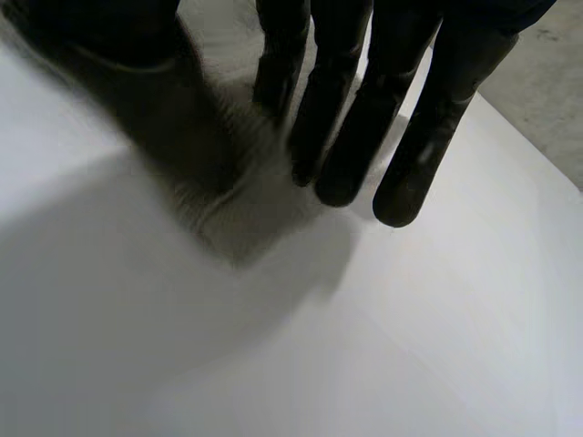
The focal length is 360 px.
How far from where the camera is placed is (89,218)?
11.4cm

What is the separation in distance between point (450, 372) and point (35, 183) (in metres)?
0.181

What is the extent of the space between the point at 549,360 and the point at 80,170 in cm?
26.8

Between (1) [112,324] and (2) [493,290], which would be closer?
(1) [112,324]

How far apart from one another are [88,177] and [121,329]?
0.052 m

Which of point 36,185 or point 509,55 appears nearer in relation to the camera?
point 36,185

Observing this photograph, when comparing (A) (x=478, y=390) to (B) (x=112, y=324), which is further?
(A) (x=478, y=390)

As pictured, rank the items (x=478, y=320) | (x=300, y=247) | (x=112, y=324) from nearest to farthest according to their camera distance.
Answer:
(x=112, y=324)
(x=300, y=247)
(x=478, y=320)

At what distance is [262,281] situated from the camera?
0.136 meters

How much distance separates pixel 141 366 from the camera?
3.97 inches

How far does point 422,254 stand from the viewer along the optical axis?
0.660 feet

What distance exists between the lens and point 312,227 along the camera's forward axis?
0.543 feet

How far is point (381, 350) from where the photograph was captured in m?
0.148

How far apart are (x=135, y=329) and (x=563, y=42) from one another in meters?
0.636

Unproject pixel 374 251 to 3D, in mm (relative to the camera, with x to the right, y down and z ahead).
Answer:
(43, 18, 179)

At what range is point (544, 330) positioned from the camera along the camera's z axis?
23.1 cm

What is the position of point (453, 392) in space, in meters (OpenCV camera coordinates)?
(0.073, 0.079, 0.159)

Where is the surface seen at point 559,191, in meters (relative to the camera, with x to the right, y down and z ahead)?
(0.365, -0.032, 0.478)

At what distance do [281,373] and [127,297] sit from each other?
0.185 ft

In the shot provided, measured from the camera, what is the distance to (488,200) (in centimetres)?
30.4

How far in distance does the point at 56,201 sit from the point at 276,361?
8.8 cm

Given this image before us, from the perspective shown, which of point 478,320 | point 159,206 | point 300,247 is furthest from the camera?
point 478,320

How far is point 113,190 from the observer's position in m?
0.122
